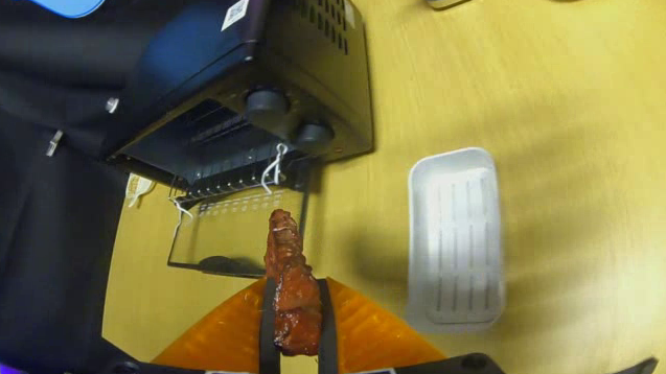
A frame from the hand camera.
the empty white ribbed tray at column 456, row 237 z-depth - 0.252 metres.
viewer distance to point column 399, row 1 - 0.421 metres.
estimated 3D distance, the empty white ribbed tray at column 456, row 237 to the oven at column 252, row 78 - 0.210 metres.
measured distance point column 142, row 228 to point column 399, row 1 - 0.700 metres.
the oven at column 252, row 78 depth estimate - 0.242 metres.
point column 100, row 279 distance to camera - 0.931 metres.
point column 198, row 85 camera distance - 0.254 metres.
